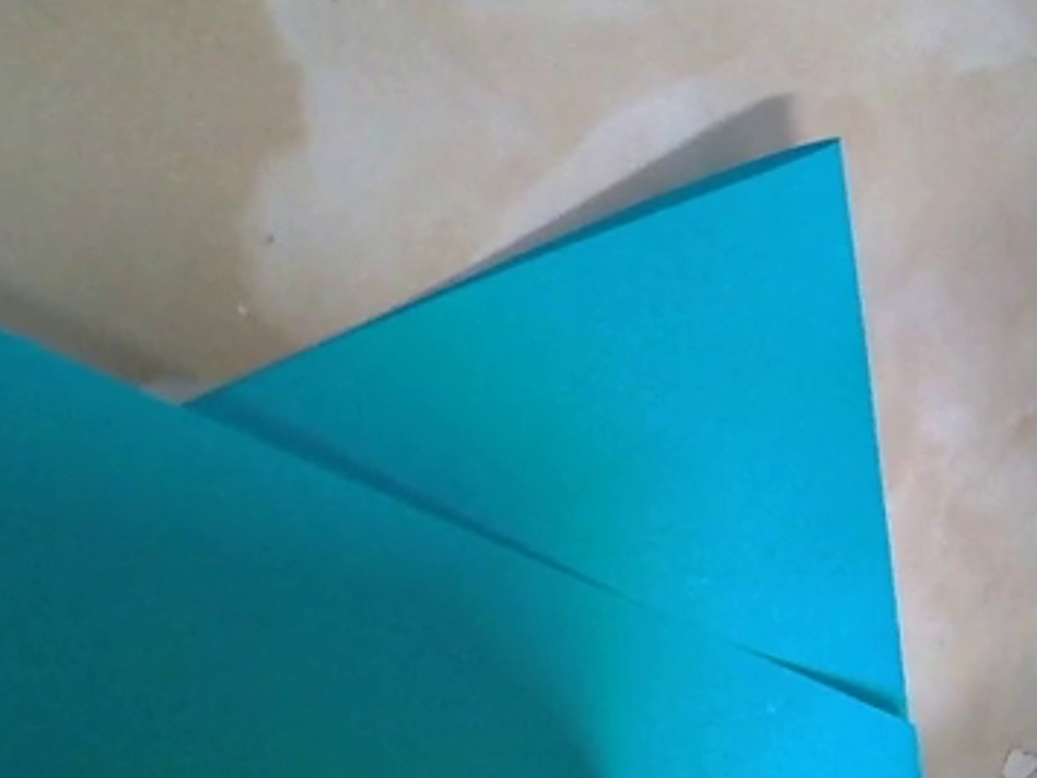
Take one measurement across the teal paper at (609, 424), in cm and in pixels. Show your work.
Real size ~ 3.1 cm
Opposite edges: (550, 559), (715, 182)
Size in the image = sqrt((715 - 550)**2 + (559 - 182)**2) = 412 px
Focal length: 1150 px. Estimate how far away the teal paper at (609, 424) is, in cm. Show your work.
Distance from the camera = focal length * real size / size in the image = 1150 * 3.1 / 412 = 8.7 cm
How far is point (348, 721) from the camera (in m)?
0.07
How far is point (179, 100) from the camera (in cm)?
6.2
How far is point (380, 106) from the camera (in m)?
0.07
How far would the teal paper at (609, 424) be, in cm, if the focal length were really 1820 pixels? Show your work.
Distance from the camera = focal length * real size / size in the image = 1820 * 3.1 / 412 = 13.7 cm
